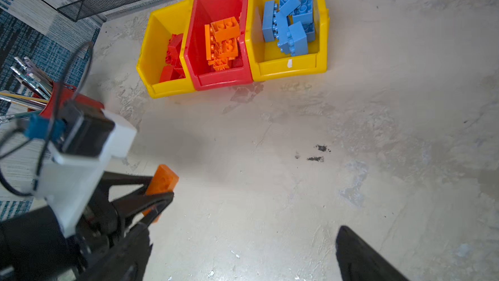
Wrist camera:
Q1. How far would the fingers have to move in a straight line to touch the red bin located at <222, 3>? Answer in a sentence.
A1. From the end effector fingertips to the red bin located at <222, 3> it is 429 mm.

